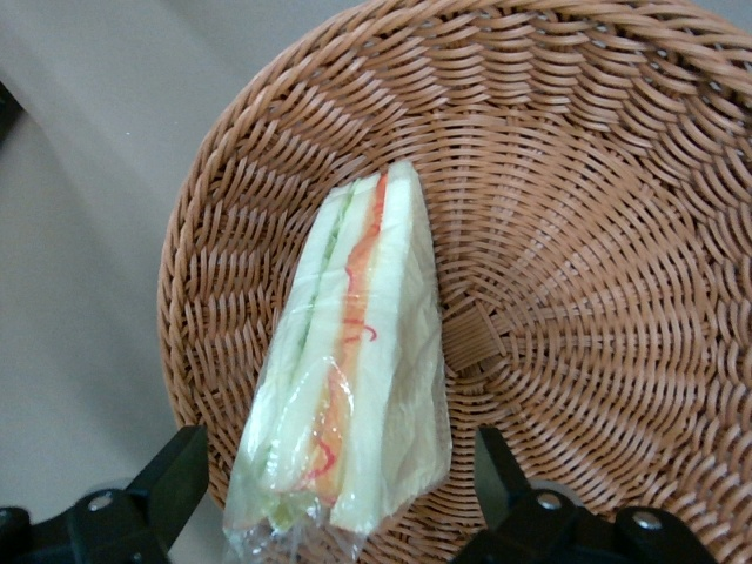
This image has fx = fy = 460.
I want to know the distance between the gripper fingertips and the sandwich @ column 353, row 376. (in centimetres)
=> approx. 2.9 cm
